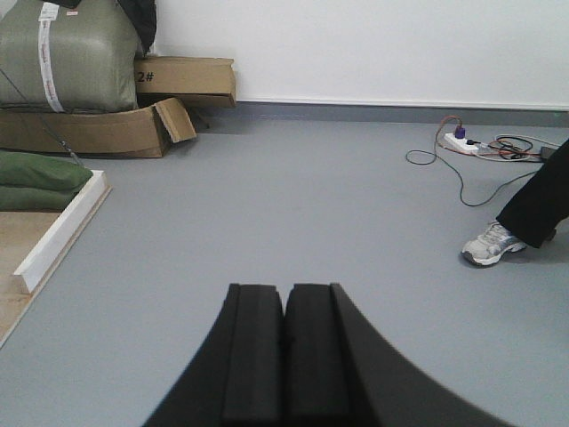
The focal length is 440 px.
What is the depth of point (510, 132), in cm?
255.7
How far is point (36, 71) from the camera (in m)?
1.941
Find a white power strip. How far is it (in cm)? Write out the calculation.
Position in the image: (459, 144)
Opposite edges: (445, 136), (476, 152)
Span in pixels = sqrt((476 - 445)^2 + (152 - 136)^2) = 35 px
True span ≈ 19.8 cm
Depth = focal length * true span / span in pixels = 440 * 19.8 / 35 = 248.9 cm
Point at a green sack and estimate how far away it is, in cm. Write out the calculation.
Position in the image: (36, 182)
Opposite edges: (46, 157), (46, 209)
Span in pixels = 209 - 157 = 52 px
True span ≈ 20.5 cm
Depth = focal length * true span / span in pixels = 440 * 20.5 / 52 = 173.5 cm
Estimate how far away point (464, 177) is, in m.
2.100
